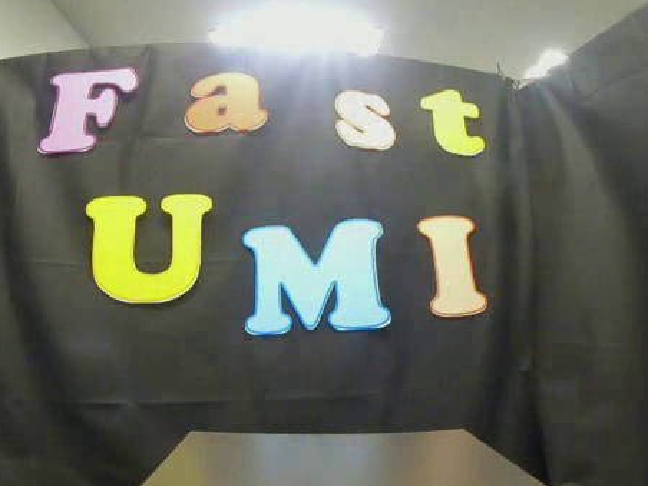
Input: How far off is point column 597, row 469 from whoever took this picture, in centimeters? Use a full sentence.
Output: Looking through the camera, point column 597, row 469 is about 81 cm away.
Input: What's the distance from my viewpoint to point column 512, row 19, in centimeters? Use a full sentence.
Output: In this image, the depth of point column 512, row 19 is roughly 249 cm.
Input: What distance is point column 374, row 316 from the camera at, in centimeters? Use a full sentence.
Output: Point column 374, row 316 sits 112 cm from the camera.
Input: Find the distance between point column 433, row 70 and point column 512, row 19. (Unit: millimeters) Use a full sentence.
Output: As the crow flies, point column 433, row 70 to point column 512, row 19 is 1692 mm.
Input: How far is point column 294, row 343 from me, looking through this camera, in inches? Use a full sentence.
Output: Relative to the camera, point column 294, row 343 sits at a depth of 43 in.
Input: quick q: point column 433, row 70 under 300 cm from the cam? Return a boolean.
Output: True
